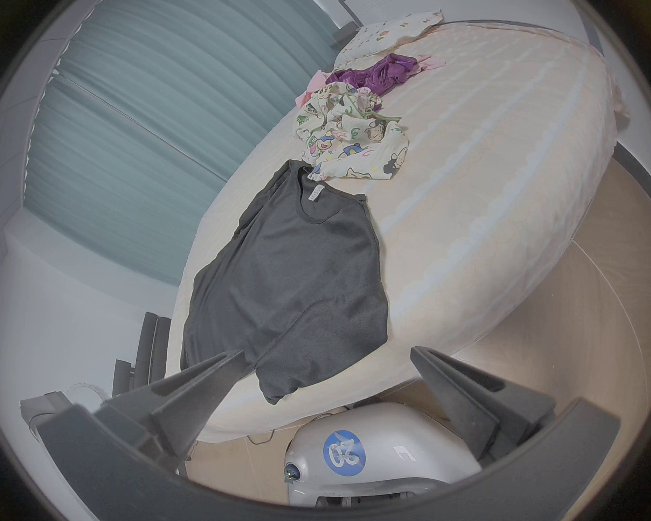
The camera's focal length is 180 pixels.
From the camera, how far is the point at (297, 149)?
19.1in.

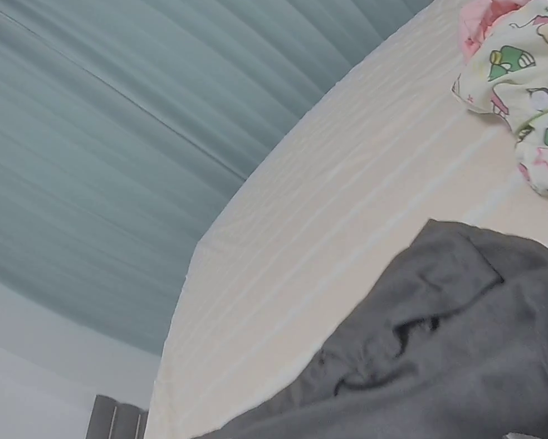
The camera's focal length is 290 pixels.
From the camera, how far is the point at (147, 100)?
56.3in.

